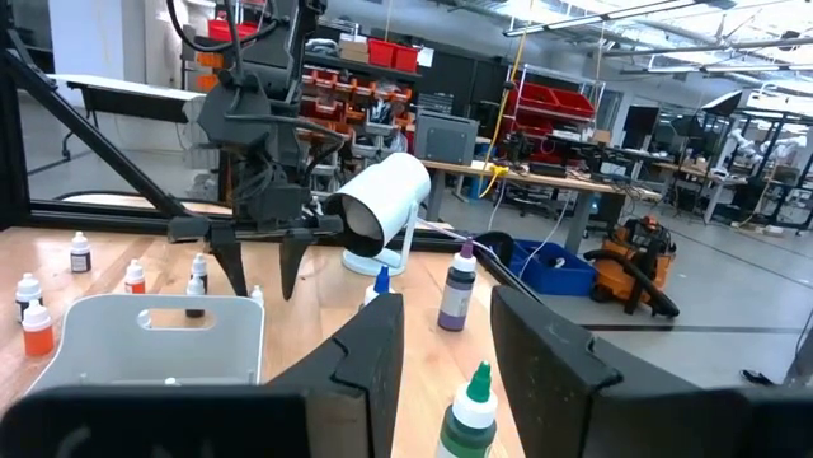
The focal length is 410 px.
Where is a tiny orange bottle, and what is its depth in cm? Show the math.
Location: (38, 330)
Endpoints: (34, 300), (40, 354)
Apparent span = sqrt((40 - 34)^2 + (354 - 300)^2) = 54 px
Actual span: about 4.7 cm
Distance = focal length * actual span / apparent span = 410 * 4.7 / 54 = 35.7 cm
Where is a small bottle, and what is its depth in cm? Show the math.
Location: (461, 275)
Endpoints: (448, 330), (469, 239)
Apparent span = sqrt((469 - 448)^2 + (330 - 239)^2) = 93 px
Actual span: about 11.5 cm
Distance = focal length * actual span / apparent span = 410 * 11.5 / 93 = 50.7 cm
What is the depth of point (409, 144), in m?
2.24
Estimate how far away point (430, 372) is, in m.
0.42
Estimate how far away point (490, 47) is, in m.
4.36
